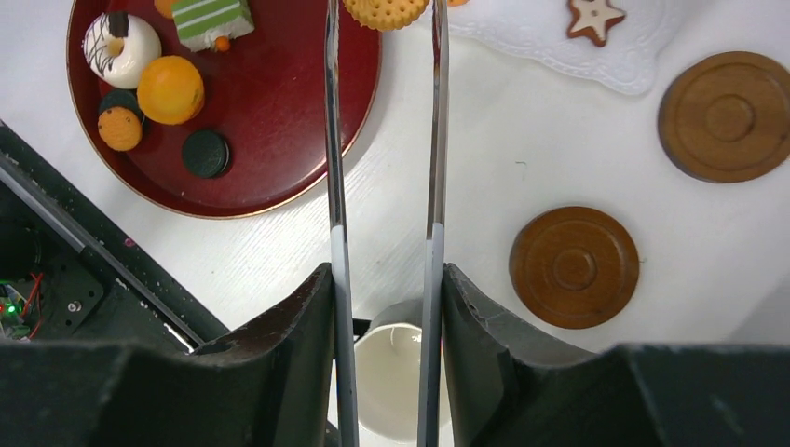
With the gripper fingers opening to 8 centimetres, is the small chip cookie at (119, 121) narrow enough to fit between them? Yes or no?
Yes
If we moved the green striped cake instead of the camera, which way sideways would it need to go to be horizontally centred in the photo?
right
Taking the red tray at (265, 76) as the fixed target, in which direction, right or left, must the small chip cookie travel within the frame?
right
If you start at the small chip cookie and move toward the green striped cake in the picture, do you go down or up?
up
